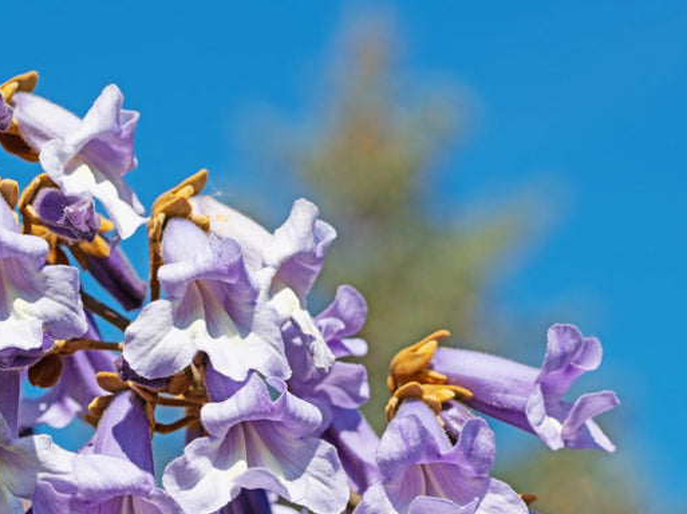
The real-world distance between the lavender blossom at (x=536, y=388) and the spot at (x=143, y=411) is approximately 0.10 metres.
The real-world distance between the spot at (x=184, y=471) and the spot at (x=421, y=366) is approximately 0.09 metres.
From the viewpoint of this photo, the lavender blossom at (x=536, y=388) is 0.56 metres away.
From the look of it, the spot at (x=184, y=471) is 0.52 metres from the camera.
From where the picture was taken, the spot at (x=143, y=411) is about 0.55 metres away.
From the look of it, the spot at (x=421, y=366) is 0.58 metres from the camera.
The camera is separated from the spot at (x=513, y=391) by 0.58 metres.
